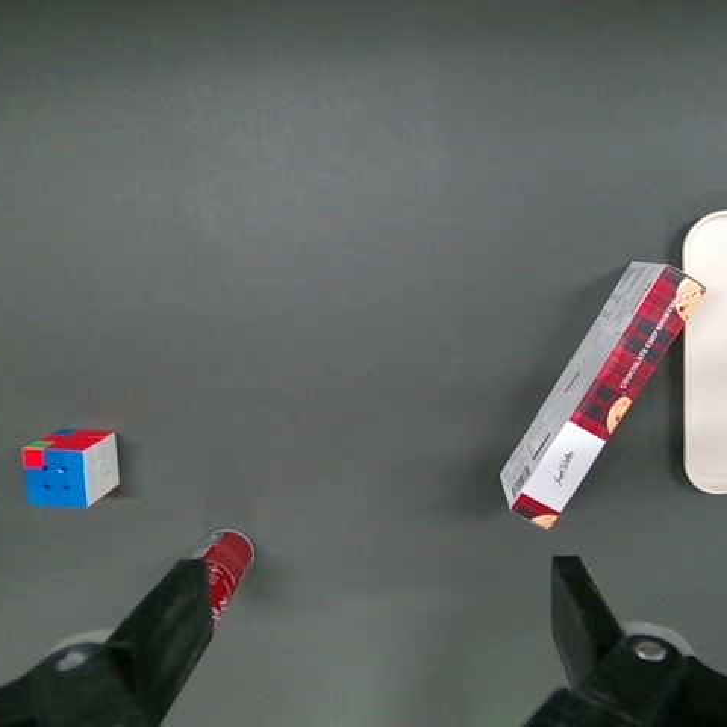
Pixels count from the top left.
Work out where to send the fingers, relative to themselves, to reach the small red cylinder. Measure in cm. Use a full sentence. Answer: Along the gripper's own axes, the small red cylinder is offset from the fingertips by 16.5 centimetres to the left, 18.8 centimetres down and 35.6 centimetres forward.
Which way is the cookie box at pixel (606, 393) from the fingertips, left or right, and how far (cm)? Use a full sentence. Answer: The lateral shift required before the jaws line up with the cookie box is 16.4 centimetres to the right.
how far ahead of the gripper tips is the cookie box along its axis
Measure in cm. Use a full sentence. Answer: The forward distance from the fingertips along the gripper's pointing direction to the cookie box is 30.7 centimetres.
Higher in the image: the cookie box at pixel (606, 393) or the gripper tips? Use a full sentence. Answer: In the image, the cookie box at pixel (606, 393) appears higher than the gripper tips.
